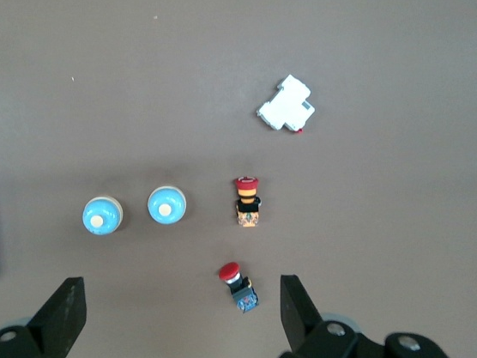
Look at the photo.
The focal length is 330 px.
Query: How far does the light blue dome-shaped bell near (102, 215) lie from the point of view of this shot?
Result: 52cm
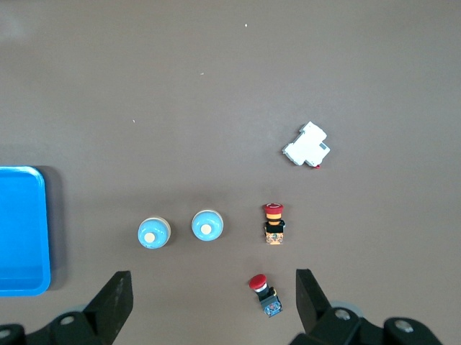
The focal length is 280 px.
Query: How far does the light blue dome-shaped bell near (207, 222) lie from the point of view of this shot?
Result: 53cm
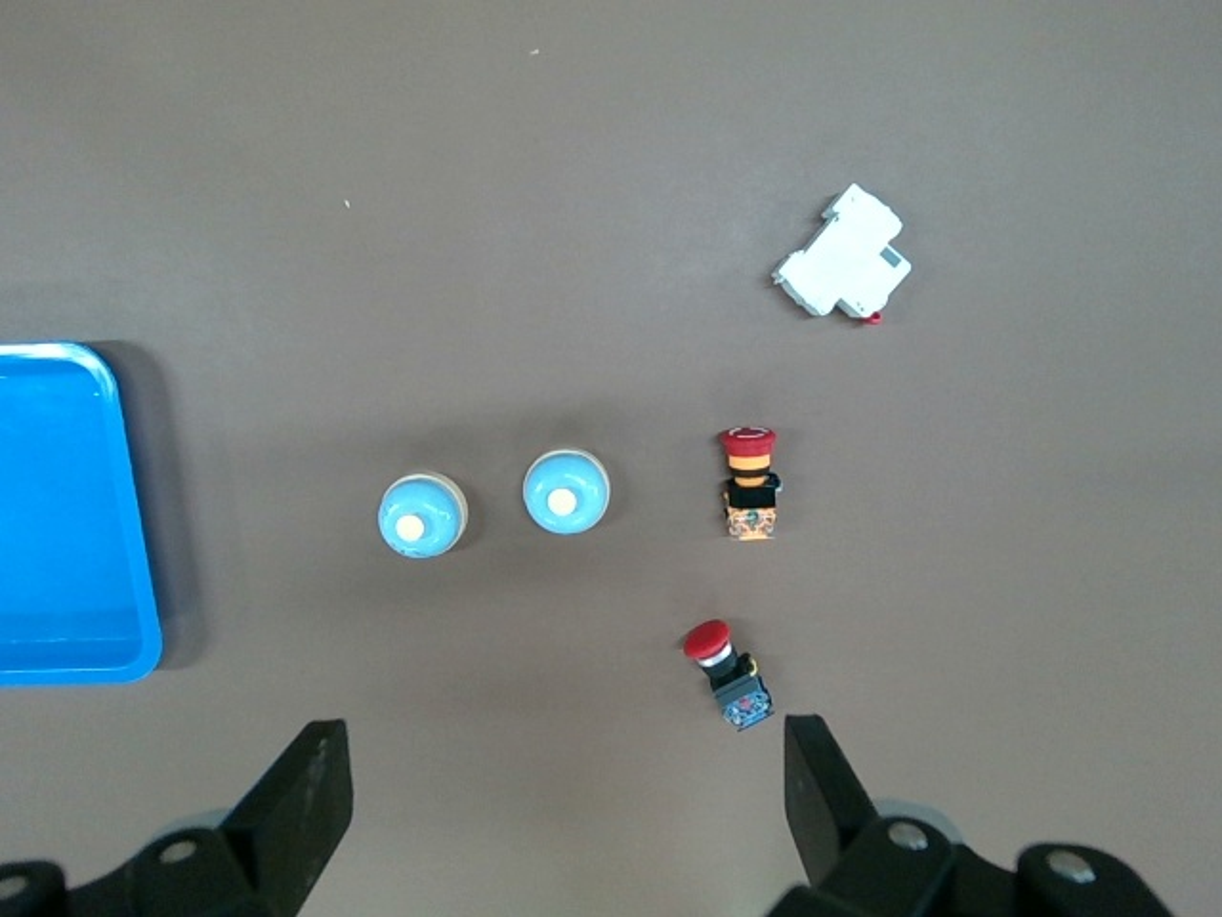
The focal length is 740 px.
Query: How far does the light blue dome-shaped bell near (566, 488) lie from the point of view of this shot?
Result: 51cm
